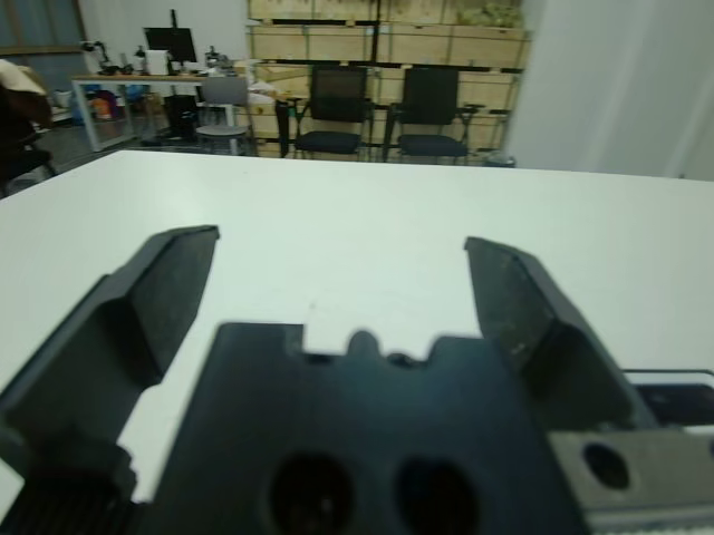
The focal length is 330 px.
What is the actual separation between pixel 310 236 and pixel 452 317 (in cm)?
18.5

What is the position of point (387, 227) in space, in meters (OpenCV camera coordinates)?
(0.062, -0.051, 0.406)

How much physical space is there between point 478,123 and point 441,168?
7.435ft

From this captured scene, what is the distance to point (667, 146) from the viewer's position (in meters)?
2.103

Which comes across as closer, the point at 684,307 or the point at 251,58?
the point at 684,307

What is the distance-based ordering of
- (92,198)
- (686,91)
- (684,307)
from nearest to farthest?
(684,307), (92,198), (686,91)

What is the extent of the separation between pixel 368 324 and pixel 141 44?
4.389m

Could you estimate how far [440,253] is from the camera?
35.5cm

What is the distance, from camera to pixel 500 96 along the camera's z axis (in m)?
2.420

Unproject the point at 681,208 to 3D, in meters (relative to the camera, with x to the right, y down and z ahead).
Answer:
(0.531, -0.093, 0.494)

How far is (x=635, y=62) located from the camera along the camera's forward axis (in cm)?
196.5

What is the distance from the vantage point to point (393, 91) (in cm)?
243.7

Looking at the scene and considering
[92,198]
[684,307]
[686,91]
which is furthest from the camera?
[686,91]

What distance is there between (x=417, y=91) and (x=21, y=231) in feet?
7.809

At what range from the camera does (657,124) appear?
2.070 m

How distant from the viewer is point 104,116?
3172 mm

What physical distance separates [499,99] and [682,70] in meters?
1.067

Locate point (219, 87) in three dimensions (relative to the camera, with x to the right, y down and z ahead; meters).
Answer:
(-0.832, -1.281, 2.315)

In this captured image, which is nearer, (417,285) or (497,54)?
(417,285)

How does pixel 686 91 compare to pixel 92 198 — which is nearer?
pixel 92 198

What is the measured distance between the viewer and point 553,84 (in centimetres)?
215.3

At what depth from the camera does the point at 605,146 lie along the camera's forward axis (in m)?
2.203

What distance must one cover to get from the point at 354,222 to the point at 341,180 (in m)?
0.173
